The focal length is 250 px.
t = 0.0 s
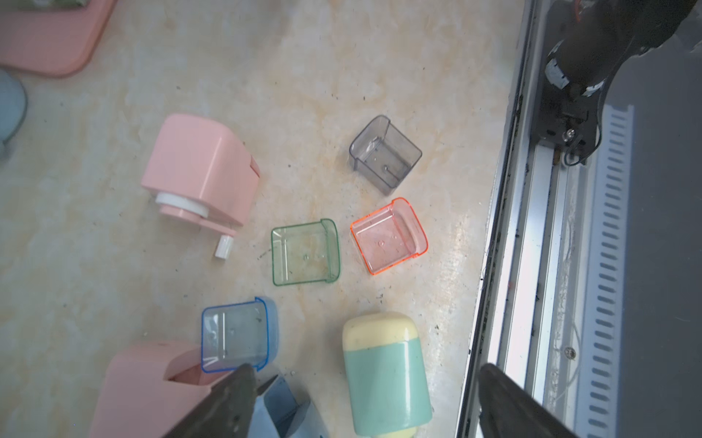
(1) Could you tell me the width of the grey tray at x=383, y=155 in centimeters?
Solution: 6.5 cm
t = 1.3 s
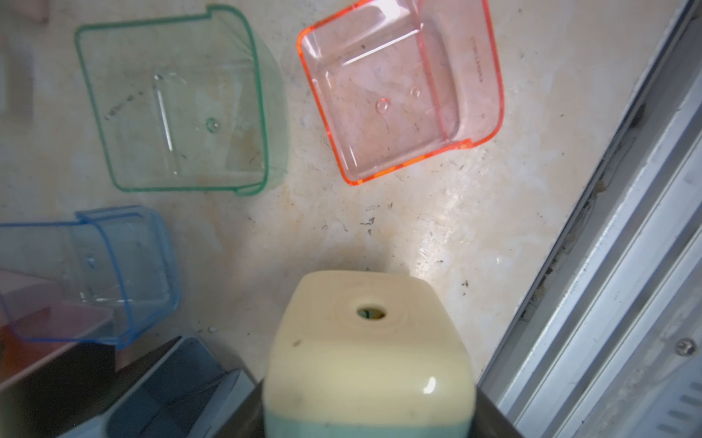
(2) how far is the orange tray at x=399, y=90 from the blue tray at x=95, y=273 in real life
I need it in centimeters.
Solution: 16.7 cm
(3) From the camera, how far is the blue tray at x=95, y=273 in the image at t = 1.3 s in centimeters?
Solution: 12.2 cm
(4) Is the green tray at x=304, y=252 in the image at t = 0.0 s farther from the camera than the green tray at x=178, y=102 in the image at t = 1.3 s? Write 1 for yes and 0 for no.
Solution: 1
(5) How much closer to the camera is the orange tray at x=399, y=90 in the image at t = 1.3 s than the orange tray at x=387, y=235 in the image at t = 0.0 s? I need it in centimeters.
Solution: 14.6 cm
